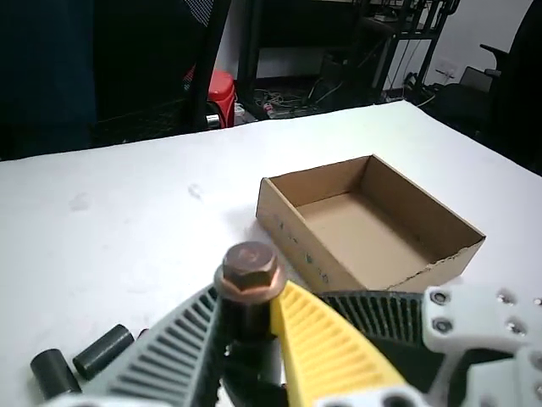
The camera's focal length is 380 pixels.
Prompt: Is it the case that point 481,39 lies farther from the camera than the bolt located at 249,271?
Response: Yes.

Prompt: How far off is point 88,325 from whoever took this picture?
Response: It's about 35.0 cm away.

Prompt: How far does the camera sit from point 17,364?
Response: That's 31.3 cm.

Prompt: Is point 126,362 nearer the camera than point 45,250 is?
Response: Yes.

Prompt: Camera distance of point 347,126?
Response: Somewhere near 76.5 cm.

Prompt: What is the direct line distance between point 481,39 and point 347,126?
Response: approx 222.0 cm

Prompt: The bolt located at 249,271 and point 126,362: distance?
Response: Looks like 4.0 cm.

